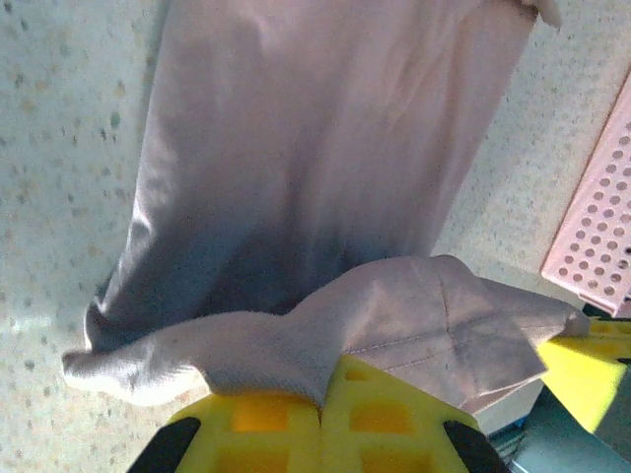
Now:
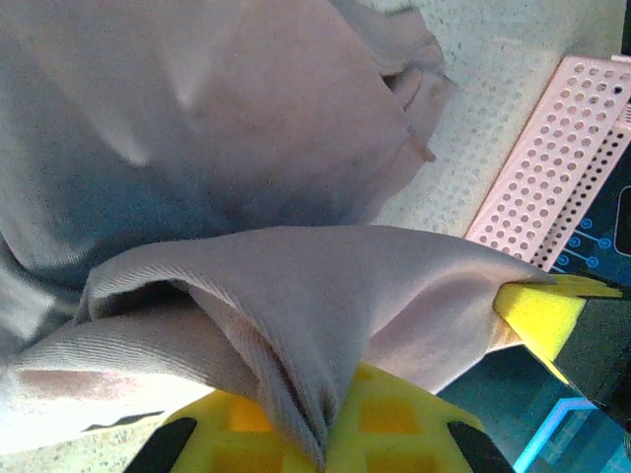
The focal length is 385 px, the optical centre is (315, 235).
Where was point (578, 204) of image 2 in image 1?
out of view
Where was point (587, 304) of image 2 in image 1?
moved
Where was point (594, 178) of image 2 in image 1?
out of view
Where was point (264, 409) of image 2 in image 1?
on the gripper
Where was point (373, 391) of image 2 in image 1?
on the gripper
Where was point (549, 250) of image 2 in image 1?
out of view
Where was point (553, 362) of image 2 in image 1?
moved
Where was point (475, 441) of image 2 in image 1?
on the gripper
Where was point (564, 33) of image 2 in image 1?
out of view
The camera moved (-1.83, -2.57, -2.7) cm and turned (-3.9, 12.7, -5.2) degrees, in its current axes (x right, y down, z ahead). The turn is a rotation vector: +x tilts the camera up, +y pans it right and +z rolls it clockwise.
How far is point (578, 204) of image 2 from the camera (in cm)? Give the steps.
Same point in image 1: out of view, so can't triangulate
Depth by eye ≈ 62.8 cm
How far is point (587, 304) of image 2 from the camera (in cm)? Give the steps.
Same point in image 1: it moved, so can't triangulate
Depth by eye ≈ 18.5 cm
